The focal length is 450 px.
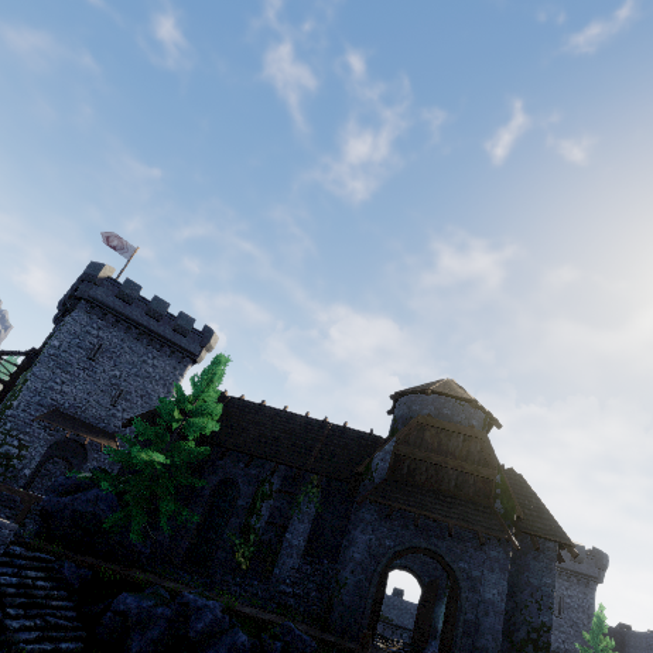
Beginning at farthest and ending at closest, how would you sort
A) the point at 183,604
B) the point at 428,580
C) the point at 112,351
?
the point at 112,351 → the point at 428,580 → the point at 183,604

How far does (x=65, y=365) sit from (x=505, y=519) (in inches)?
1300

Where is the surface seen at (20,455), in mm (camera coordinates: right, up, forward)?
(-20926, -9226, 33169)

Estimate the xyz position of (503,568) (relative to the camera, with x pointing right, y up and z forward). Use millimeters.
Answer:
(6829, -9366, 16195)

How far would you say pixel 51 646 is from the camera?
11643 millimetres

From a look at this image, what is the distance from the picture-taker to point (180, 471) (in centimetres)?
2027

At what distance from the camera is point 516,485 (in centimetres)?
2154

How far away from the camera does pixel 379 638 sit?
24.7 m

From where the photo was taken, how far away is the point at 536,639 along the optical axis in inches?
680

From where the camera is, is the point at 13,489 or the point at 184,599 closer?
the point at 184,599

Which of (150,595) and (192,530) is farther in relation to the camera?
(192,530)

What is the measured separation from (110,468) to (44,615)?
2553cm

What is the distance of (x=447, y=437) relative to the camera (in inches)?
757

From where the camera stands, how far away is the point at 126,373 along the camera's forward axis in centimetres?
3854

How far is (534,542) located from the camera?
61.4 feet

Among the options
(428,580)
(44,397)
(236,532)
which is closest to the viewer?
(236,532)

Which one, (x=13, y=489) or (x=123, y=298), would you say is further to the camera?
(x=123, y=298)

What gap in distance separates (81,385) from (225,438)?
19.1 meters

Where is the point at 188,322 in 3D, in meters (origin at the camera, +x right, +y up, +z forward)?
(-11.92, -0.01, 41.63)

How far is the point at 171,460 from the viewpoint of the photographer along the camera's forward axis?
20418 millimetres

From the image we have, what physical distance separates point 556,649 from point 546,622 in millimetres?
34503

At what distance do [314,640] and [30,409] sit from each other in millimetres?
29693

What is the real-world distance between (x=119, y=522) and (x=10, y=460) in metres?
19.7
